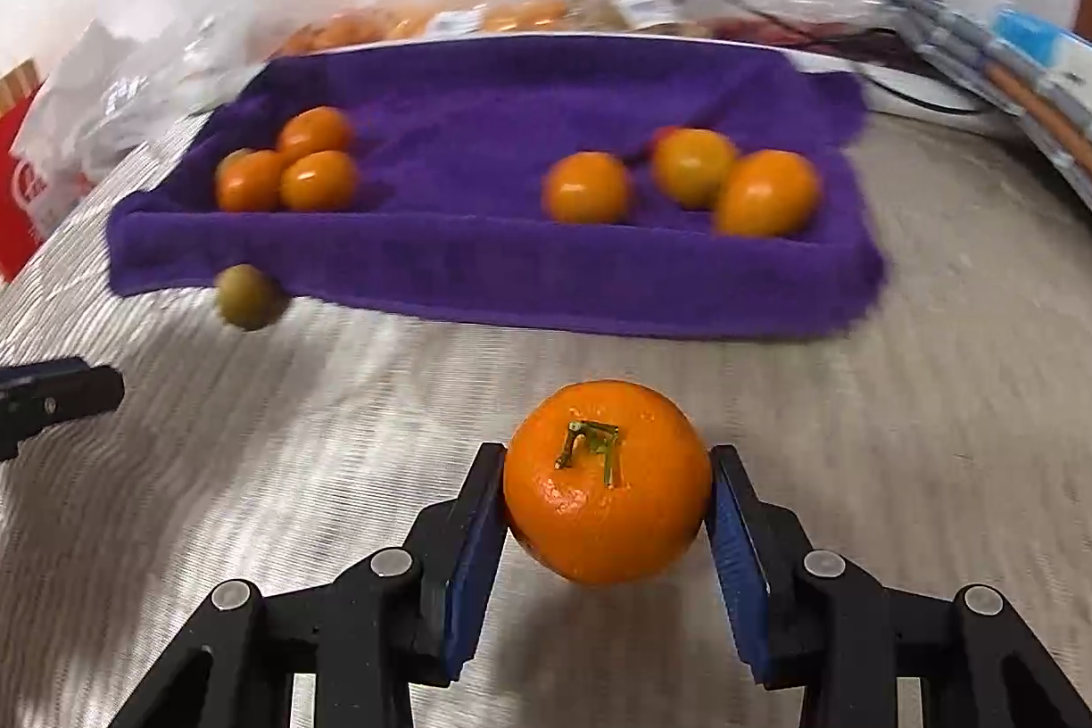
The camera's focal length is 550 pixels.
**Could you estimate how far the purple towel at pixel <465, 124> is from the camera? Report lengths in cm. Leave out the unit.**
29.5

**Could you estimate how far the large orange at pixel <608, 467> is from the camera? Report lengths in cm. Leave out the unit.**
9.4

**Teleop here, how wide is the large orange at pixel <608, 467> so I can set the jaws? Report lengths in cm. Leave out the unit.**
3.8

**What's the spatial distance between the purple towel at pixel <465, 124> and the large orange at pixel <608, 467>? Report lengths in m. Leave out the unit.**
0.257

